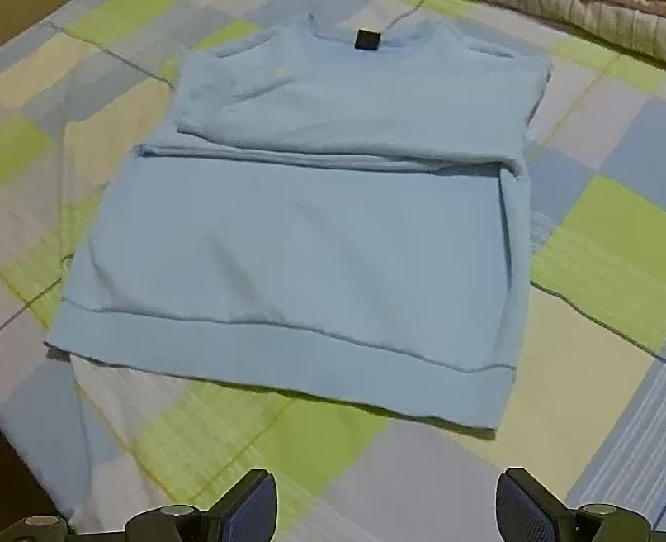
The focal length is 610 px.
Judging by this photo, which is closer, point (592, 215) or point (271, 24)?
point (592, 215)

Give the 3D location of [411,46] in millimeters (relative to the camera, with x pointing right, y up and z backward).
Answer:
(100, 303, -784)

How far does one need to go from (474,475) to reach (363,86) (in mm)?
494

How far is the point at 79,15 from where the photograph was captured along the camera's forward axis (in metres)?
0.96

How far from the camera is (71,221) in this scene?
0.64 m

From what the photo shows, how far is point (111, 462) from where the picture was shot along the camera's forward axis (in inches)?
18.29

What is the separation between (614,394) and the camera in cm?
46.1

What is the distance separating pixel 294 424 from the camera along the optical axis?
47.5 centimetres

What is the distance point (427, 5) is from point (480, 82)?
208 millimetres

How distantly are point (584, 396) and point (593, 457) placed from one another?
0.06 metres

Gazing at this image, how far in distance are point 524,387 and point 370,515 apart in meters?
0.16

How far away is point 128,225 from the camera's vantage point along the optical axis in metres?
0.62

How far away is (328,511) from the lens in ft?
1.40

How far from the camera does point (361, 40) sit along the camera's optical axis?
792 mm

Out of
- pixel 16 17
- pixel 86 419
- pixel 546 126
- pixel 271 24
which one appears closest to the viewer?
pixel 86 419

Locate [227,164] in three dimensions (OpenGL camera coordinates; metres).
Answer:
(-0.117, 0.117, -0.663)

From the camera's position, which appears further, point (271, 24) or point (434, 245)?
point (271, 24)

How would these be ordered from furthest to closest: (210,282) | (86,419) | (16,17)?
(16,17) > (210,282) > (86,419)

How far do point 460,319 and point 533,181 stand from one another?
0.19 m

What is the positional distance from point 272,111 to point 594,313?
439 mm

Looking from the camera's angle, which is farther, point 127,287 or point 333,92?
point 333,92

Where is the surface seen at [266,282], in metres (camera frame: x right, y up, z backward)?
(-0.060, -0.010, -0.550)

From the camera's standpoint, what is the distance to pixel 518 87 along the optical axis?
0.70 meters
